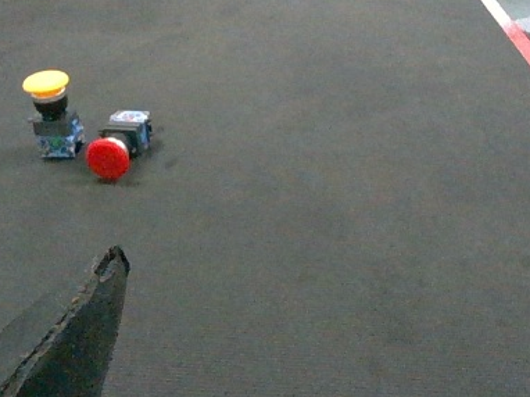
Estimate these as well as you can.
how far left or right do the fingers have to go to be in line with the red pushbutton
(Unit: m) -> Left by 0.180 m.
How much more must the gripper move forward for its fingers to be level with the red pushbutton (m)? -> 0.337 m.
